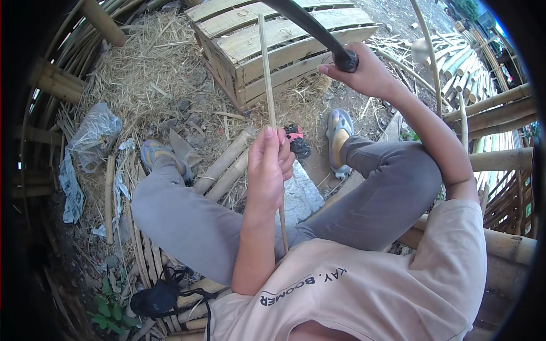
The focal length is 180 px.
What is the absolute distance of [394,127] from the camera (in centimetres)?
74.4

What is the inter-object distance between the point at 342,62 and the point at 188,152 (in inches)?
24.65

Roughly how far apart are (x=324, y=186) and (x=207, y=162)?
488mm

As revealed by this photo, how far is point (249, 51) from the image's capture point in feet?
1.087

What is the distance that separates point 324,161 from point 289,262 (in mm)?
489

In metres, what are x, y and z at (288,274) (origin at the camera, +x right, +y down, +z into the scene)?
(0.019, 0.182, 0.287)

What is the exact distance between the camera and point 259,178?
230 mm

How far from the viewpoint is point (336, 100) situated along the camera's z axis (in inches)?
29.48

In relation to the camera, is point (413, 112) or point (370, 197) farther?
point (370, 197)

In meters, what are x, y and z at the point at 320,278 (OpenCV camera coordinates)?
(0.067, 0.158, 0.231)

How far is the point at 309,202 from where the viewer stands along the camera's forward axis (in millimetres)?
594

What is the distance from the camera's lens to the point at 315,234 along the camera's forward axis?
0.457m

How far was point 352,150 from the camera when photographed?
517 millimetres

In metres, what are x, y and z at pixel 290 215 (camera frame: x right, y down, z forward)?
(0.042, 0.132, 0.581)

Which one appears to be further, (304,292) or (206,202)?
(206,202)

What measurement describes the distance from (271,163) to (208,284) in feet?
1.994

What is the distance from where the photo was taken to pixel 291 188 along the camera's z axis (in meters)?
0.586

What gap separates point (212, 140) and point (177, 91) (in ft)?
1.044

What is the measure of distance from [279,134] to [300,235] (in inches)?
12.86

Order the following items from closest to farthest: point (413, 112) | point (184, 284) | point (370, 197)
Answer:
1. point (413, 112)
2. point (370, 197)
3. point (184, 284)

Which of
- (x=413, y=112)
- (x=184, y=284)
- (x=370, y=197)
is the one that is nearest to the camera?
(x=413, y=112)

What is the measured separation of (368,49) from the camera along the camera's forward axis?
180 mm
